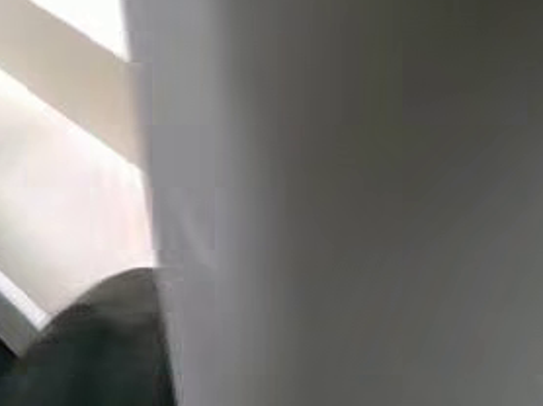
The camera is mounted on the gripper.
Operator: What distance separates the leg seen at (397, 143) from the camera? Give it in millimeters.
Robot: 53 mm
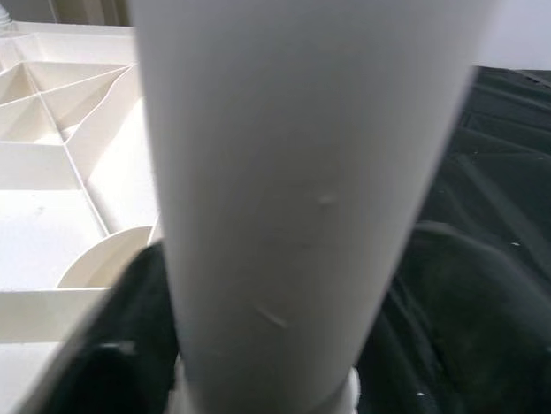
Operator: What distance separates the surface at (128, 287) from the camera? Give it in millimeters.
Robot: 63 mm
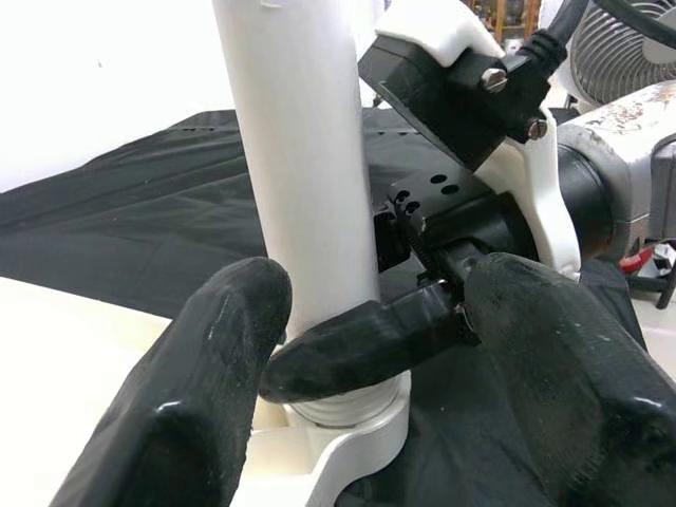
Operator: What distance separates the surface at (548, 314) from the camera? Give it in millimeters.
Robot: 70 mm
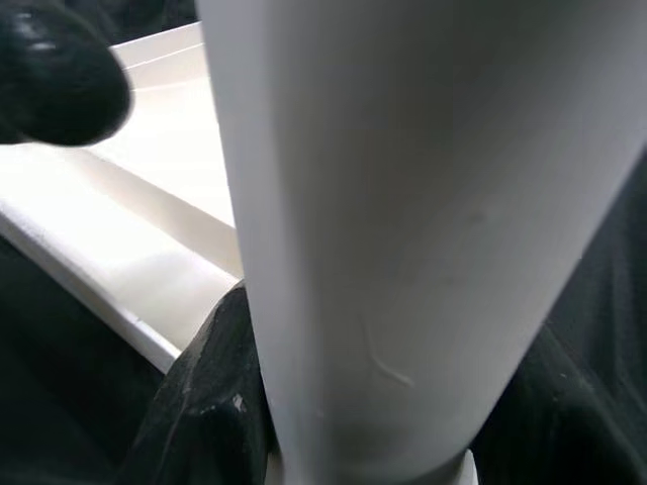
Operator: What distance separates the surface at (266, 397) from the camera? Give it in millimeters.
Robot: 64 mm
